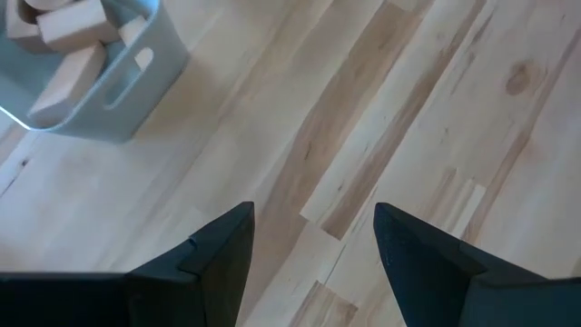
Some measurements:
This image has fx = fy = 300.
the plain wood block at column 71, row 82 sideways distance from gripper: Left by 18.2 centimeters
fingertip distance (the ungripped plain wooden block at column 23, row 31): 34.0 centimeters
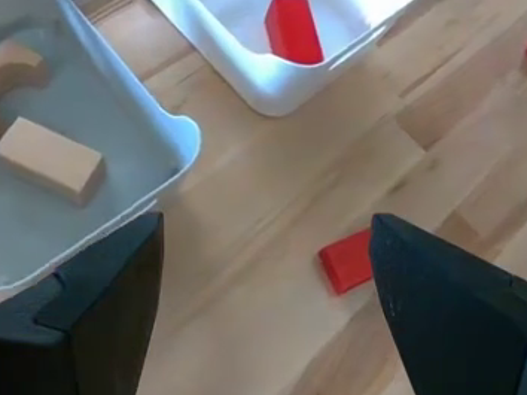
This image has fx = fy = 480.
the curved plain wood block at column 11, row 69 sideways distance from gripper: Left by 16.1 centimeters
